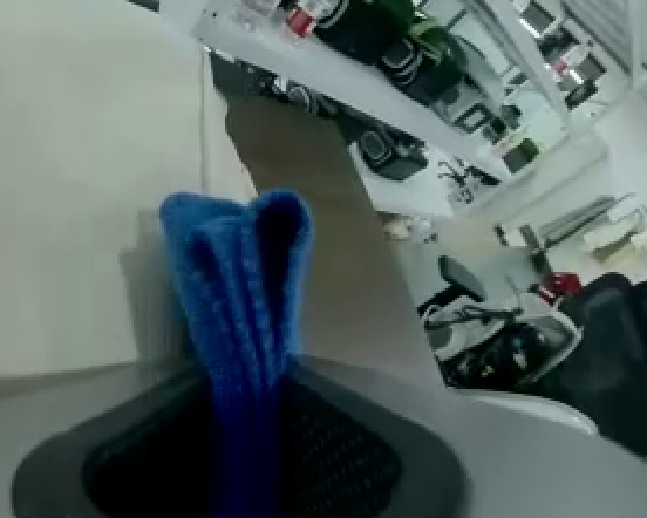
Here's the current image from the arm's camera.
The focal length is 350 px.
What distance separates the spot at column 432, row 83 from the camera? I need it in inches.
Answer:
44.6 inches
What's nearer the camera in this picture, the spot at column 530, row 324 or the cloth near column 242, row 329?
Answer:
The cloth near column 242, row 329
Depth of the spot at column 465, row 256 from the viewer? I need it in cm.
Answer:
313.4 centimeters
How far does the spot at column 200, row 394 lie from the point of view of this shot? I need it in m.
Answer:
0.090 meters
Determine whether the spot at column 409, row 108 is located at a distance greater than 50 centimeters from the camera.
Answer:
Yes
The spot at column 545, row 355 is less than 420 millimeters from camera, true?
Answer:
No
